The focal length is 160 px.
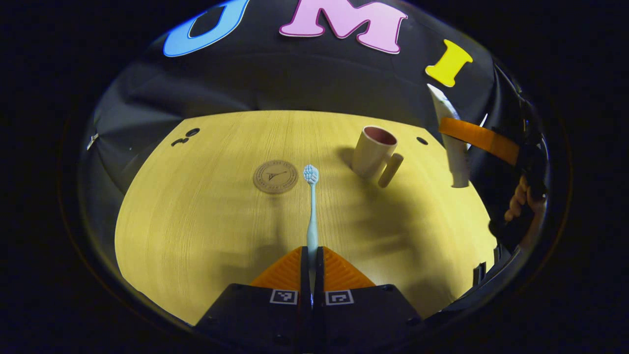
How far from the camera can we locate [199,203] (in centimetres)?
23.4

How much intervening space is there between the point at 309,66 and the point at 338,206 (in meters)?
0.442

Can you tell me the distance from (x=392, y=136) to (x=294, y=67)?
0.356 meters

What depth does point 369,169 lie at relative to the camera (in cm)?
30.6

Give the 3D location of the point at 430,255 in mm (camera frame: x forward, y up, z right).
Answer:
(209, -164, 226)

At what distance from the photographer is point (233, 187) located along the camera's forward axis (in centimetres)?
27.4

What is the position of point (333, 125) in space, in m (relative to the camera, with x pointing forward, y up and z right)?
(0.476, 0.202, 0.065)

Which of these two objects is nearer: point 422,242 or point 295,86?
point 422,242

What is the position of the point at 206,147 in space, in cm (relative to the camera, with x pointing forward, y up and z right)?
(34.0, 10.1, -28.5)

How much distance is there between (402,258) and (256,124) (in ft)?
1.761

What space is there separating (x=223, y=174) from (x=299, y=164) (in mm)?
167

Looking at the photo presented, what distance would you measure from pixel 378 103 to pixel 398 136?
0.510 ft

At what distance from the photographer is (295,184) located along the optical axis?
0.979 feet

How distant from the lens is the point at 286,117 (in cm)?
48.9

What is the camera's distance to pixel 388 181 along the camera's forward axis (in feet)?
0.896

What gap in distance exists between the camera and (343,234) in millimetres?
236

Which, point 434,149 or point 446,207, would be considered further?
point 434,149

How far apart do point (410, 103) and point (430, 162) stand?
11.04 inches

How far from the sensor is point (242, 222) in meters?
0.228

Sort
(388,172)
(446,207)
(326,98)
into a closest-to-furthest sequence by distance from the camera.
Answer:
(388,172)
(446,207)
(326,98)

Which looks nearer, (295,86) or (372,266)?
(372,266)

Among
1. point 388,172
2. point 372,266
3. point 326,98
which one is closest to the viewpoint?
point 372,266

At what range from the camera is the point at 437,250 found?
21.4 centimetres
